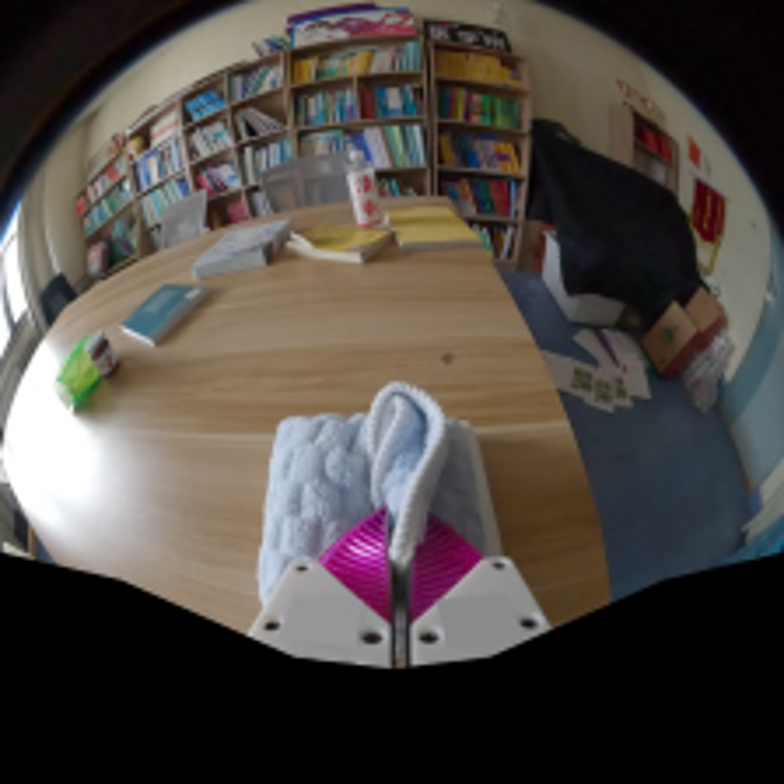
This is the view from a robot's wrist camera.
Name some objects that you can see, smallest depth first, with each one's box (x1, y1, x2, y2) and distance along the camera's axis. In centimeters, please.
- teal book: [122, 284, 206, 346]; 50.5 cm
- white bottle: [346, 147, 385, 228]; 53.3 cm
- yellow book: [287, 224, 396, 262]; 57.1 cm
- gray book: [192, 220, 290, 280]; 57.3 cm
- yellow book: [385, 206, 483, 252]; 63.1 cm
- gray chair: [259, 150, 350, 214]; 112.7 cm
- paper sheet: [542, 350, 595, 399]; 121.9 cm
- cardboard box: [542, 231, 626, 326]; 135.4 cm
- gray chair: [161, 189, 210, 248]; 144.9 cm
- wooden bookshelf: [290, 35, 430, 196]; 155.1 cm

